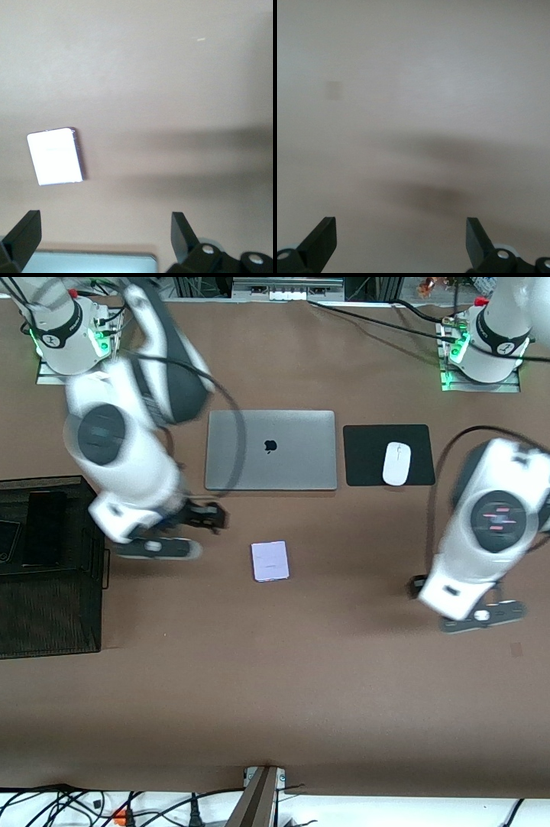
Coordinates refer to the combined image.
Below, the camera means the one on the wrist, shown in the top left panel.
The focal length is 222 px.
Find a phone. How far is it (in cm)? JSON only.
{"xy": [55, 155], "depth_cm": 35.2}
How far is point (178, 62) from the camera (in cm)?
31.0
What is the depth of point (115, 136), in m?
0.339
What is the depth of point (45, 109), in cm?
34.4
